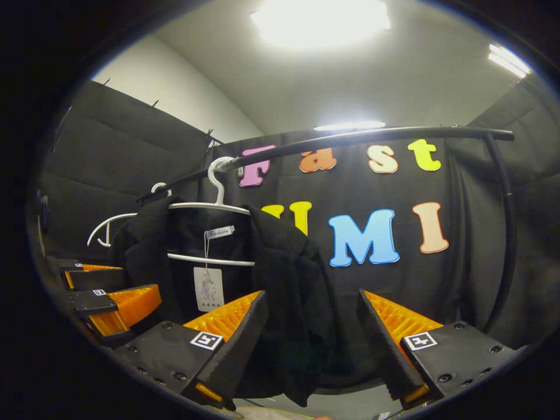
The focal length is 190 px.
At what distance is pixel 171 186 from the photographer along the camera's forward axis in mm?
407

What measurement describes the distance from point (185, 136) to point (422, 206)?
1625mm

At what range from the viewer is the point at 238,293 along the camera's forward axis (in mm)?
282

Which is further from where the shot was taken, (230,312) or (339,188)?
(339,188)

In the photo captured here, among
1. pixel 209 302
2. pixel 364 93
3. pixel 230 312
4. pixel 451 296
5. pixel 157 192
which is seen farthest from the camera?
pixel 364 93

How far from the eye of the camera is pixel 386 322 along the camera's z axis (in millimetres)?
80

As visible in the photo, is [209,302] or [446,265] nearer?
[209,302]

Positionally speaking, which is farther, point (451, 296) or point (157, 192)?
point (451, 296)

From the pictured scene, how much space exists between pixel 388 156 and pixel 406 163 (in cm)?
12.1

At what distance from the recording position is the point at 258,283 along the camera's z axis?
0.857 ft

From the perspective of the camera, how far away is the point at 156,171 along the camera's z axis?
95.0cm

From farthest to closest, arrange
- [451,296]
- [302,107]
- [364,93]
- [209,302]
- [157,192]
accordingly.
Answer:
1. [302,107]
2. [364,93]
3. [451,296]
4. [157,192]
5. [209,302]

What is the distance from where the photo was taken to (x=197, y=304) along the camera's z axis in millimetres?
265

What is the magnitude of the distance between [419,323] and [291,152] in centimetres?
25.1

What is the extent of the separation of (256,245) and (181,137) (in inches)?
50.73

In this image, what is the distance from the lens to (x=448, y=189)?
72.3 cm

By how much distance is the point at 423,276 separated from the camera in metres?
0.66

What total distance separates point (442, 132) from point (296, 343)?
0.42 meters

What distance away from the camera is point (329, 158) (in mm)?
1071

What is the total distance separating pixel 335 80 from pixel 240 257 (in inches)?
92.71

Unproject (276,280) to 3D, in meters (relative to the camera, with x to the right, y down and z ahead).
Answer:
(-0.008, 0.119, 0.262)

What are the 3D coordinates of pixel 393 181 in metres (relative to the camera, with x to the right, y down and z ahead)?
(0.610, -0.182, 0.874)

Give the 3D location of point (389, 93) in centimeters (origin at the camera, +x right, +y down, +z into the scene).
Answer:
(125.6, -169.6, 159.4)
